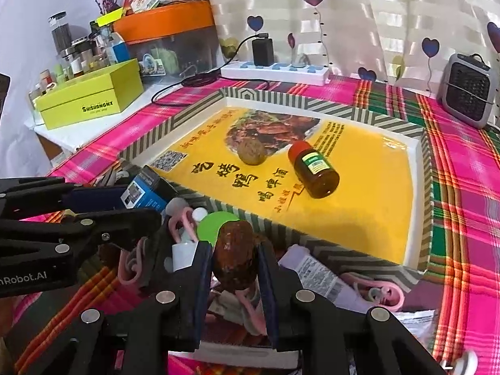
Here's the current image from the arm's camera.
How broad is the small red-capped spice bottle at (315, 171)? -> About 3.1cm
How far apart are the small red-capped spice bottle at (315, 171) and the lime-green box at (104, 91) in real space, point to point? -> About 48.4cm
